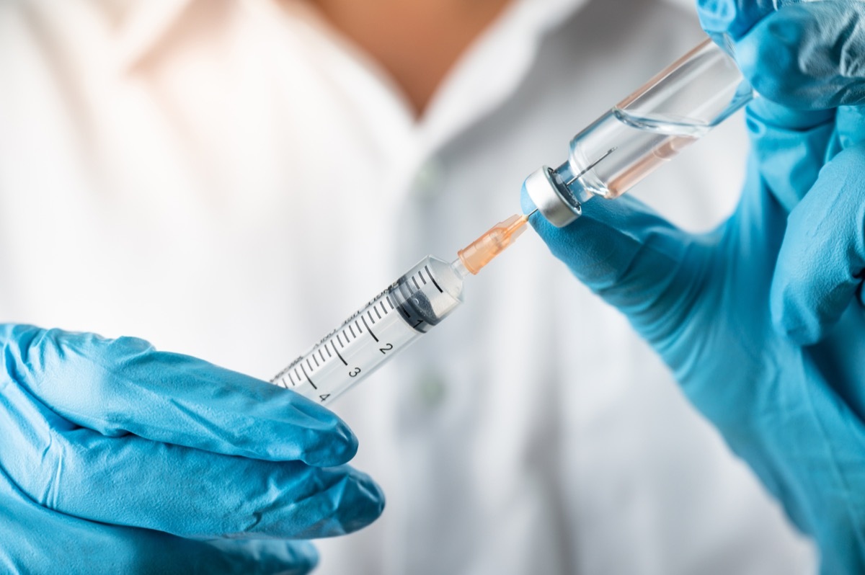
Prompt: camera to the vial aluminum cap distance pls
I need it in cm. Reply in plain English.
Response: Close to 24 centimeters.

